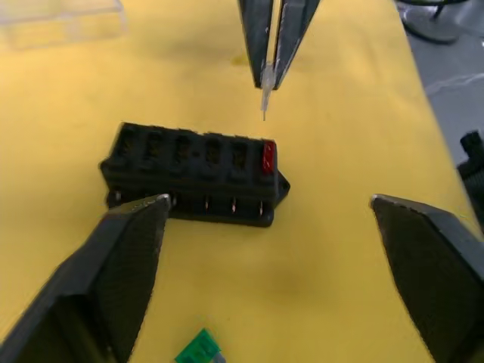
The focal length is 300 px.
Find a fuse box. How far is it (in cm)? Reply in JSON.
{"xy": [196, 176], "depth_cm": 15.0}
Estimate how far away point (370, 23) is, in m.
0.320
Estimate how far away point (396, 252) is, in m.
0.085
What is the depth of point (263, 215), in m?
0.160
